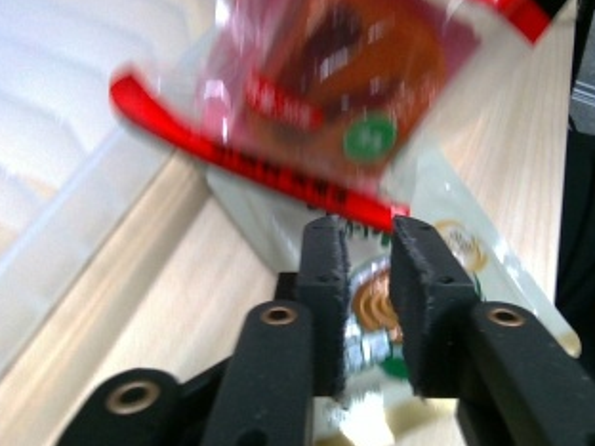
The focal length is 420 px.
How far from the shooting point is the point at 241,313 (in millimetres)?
183

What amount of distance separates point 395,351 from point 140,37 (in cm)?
24.6

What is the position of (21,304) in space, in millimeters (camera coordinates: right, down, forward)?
(-97, 29, 153)

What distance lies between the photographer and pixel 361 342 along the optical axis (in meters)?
0.153

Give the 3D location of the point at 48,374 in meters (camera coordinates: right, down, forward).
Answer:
(-0.097, 0.060, 0.170)

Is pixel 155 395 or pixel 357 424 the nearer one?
pixel 155 395

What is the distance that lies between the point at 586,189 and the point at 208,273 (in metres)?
0.282

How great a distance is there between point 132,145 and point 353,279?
0.109 m

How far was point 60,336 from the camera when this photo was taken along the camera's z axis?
17.7 centimetres

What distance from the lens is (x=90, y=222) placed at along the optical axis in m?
0.175

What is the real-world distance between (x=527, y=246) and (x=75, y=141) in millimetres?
240

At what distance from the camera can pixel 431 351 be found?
0.074m

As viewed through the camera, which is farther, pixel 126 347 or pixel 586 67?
pixel 586 67

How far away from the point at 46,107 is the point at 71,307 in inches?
4.73

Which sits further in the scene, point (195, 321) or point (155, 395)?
point (195, 321)

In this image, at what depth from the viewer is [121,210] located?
0.198 metres

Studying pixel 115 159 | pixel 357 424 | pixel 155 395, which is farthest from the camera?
pixel 115 159

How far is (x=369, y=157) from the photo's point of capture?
0.129 m

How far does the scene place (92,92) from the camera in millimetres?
244

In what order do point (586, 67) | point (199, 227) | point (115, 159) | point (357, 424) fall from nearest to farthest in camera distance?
point (357, 424), point (115, 159), point (199, 227), point (586, 67)

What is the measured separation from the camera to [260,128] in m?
0.127

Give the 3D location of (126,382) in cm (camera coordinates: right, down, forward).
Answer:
(-2.3, 2.2, 5.8)

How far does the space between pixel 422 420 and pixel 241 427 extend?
5.22 inches
